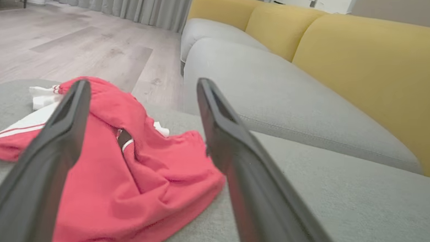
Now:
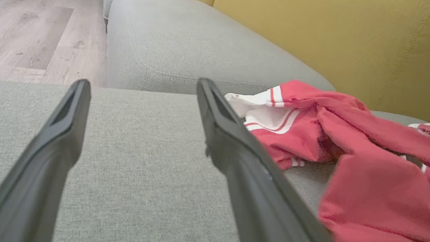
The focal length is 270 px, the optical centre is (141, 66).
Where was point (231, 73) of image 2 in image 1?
[305, 125]
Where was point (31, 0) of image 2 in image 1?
[118, 38]
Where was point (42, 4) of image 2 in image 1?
[126, 42]
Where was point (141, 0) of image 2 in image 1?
[221, 49]
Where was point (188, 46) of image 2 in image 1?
[265, 94]
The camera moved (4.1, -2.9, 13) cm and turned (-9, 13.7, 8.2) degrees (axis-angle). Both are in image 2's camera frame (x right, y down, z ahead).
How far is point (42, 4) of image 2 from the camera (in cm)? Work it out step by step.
In image 1: (126, 42)
Lens distortion: small
With the camera's turn undone = (126, 42) rotated by (9, -13.7, -8.2) degrees = (51, 4)
Shift in x = 51 - 42 = 9 px, too small to triangulate
Depth by eye ≈ 216.1 cm
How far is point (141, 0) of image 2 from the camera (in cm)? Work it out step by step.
In image 1: (221, 49)
Lens distortion: small
With the camera's turn undone = (221, 49) rotated by (9, -13.7, -8.2) degrees = (149, 1)
Shift in x = 149 - 141 = 8 px, too small to triangulate
Depth by eye ≈ 118.8 cm
